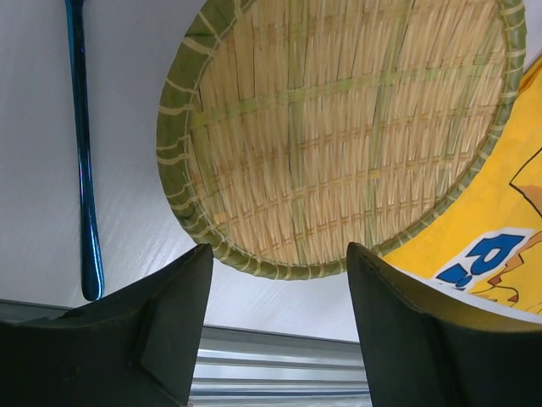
Query: Distance of the spot at pixel column 455, row 167 relative to the spot at pixel column 180, row 208 (millimeters)? No need to be exact.
Result: Best guess: 154 mm.
Query: Is the spot at pixel column 393, row 234 at a shallower depth than the spot at pixel column 407, row 364? (yes/no)
Result: No.
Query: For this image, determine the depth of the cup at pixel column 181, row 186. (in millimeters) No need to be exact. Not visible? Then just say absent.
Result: absent
